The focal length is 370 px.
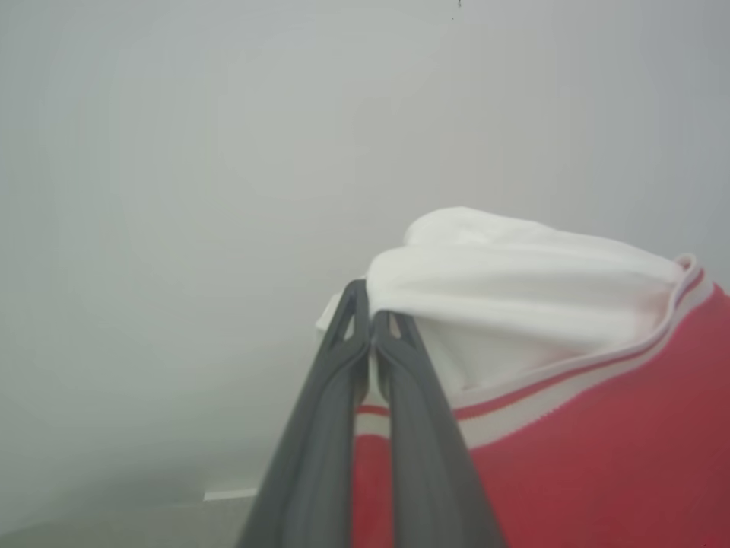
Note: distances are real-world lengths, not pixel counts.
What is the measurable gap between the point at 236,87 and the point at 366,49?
4.90 inches

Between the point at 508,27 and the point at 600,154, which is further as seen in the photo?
the point at 600,154

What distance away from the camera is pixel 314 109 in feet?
1.150

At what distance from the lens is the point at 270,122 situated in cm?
35.0

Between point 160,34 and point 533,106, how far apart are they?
35.6 centimetres

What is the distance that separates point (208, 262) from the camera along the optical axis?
1.261ft

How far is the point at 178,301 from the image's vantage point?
394 mm

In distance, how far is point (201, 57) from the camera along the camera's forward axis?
12.87 inches

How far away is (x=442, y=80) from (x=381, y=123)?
7.3 centimetres

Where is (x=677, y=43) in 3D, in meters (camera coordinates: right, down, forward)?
(0.334, -0.246, 0.354)

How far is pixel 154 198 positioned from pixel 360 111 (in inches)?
8.37

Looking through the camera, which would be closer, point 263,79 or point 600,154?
point 263,79

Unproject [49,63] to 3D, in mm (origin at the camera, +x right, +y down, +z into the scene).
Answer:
(-270, -179, 314)

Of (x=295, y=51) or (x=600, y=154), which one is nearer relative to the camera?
(x=295, y=51)

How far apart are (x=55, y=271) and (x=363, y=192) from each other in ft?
1.013

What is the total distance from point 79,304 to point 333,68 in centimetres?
34.1

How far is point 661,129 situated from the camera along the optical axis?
0.384m

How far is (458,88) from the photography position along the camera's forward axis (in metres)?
0.357

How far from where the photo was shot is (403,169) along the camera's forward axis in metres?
0.377

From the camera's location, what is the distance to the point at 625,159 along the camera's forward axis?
39.3cm

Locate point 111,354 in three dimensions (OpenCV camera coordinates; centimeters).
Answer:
(-26.8, 8.5, 40.7)
